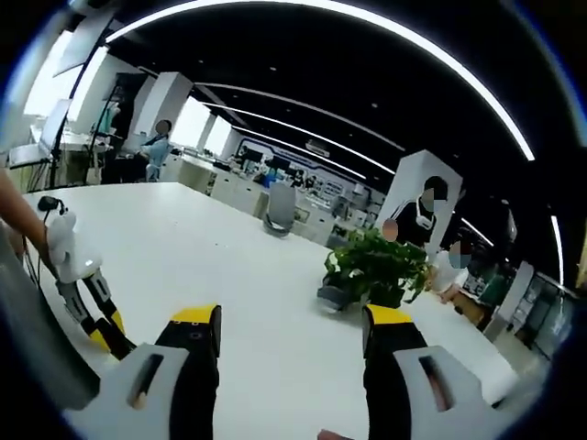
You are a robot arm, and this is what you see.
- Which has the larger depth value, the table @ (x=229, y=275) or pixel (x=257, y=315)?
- The table @ (x=229, y=275)
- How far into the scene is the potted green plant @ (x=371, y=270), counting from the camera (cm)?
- Approximately 55.7 cm
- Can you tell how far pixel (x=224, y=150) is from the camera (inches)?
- Approximately 213.0 in
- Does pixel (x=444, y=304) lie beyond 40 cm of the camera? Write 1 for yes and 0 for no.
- 1
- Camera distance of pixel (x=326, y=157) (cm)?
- Approximately 535.3 cm
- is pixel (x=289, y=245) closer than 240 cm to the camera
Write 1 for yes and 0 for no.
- 1
